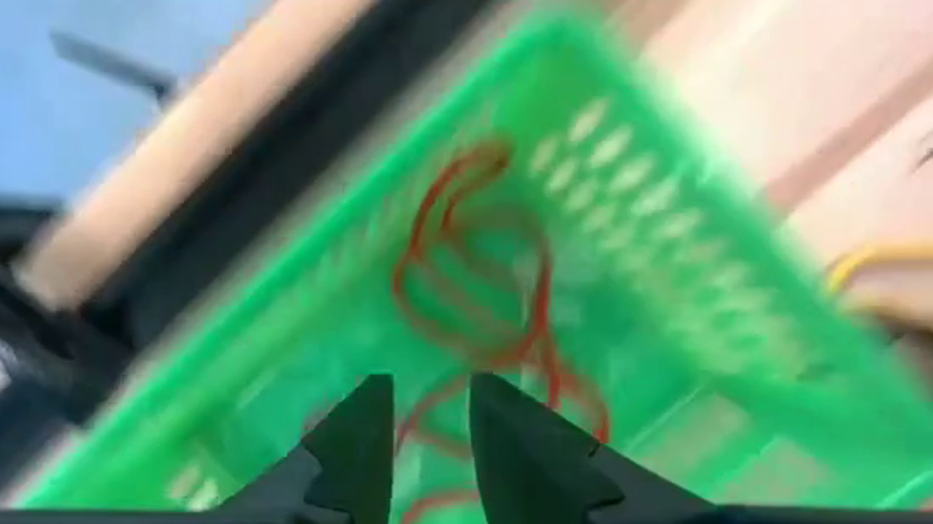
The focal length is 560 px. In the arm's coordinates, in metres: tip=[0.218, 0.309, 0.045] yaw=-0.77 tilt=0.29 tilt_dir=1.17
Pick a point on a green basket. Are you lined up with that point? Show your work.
Green basket: pixel (641, 248)
Going straight down, the gripper lands at: (441, 358)
Error right in the image ≈ 0.046 m
Error up in the image ≈ 0.030 m
Image right, in the arm's axes = (cos(yaw), sin(yaw)) = (cos(-0.77), sin(-0.77)) = (0.718, -0.696)
Image up, in the arm's axes = (-sin(yaw), cos(yaw)) = (0.696, 0.718)
Move = error right · image right + error up · image up = 0.046 · (0.718, -0.696) + 0.030 · (0.696, 0.718) = (0.054, -0.010) m
Goal = tip + move = (0.218, 0.309) + (0.054, -0.010) = (0.272, 0.299) m
Distance to move = √(0.054² + (-0.010)²) = 0.055 m
Lined up (within 0.02 m)? 0.055 ≥ 0.02, so no
